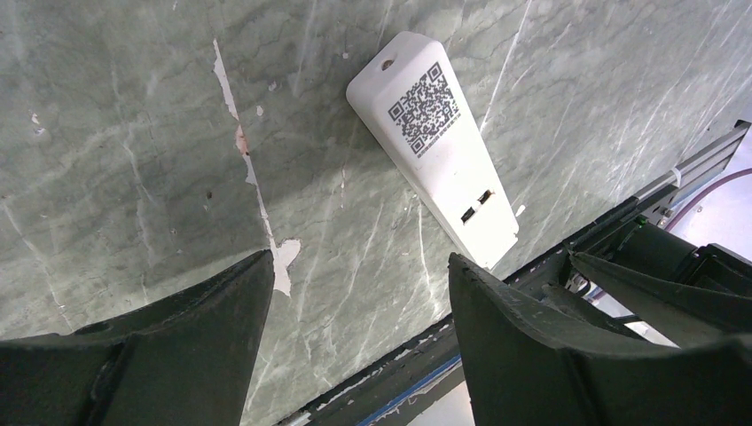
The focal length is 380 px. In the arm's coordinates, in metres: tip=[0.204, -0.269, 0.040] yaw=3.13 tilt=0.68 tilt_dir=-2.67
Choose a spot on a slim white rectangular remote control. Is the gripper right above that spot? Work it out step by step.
Slim white rectangular remote control: pixel (405, 98)
Going straight down, the gripper lands at: (320, 222)
Gap right in the image ≈ 0.025 m
Gap up in the image ≈ 0.057 m
Image right, in the arm's axes = (cos(yaw), sin(yaw)) = (cos(3.13), sin(3.13)) = (-1.000, 0.012)
Image up, in the arm's axes = (-sin(yaw), cos(yaw)) = (-0.012, -1.000)
Move = gap right · image right + gap up · image up = 0.025 · (-1.000, 0.012) + 0.057 · (-0.012, -1.000) = (-0.026, -0.057) m
Target = tip + move = (0.204, -0.269) + (-0.026, -0.057) = (0.178, -0.326) m
Length of the move = √((-0.026)² + (-0.057)²) = 0.063 m
Lined up (within 0.02 m)? 0.063 ≥ 0.02, so no
